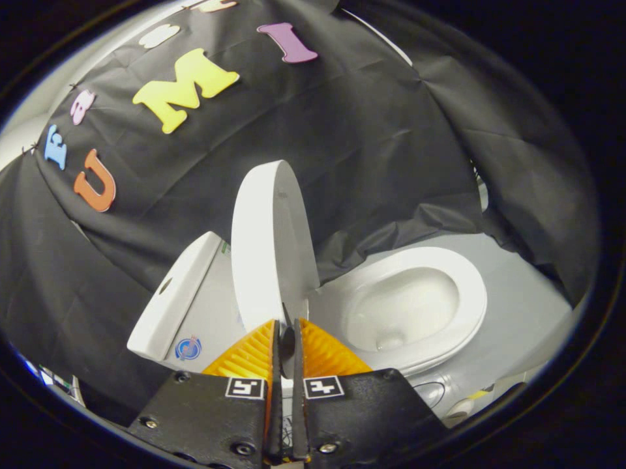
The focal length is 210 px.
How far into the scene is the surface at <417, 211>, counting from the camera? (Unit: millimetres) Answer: 1019 mm
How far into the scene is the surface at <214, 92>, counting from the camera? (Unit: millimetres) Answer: 560 mm
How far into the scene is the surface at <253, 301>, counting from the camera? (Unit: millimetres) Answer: 133 mm
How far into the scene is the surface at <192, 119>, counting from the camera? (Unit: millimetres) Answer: 611 mm
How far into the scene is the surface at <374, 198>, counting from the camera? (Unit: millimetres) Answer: 1009 mm
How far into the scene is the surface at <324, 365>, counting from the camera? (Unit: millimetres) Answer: 82 mm
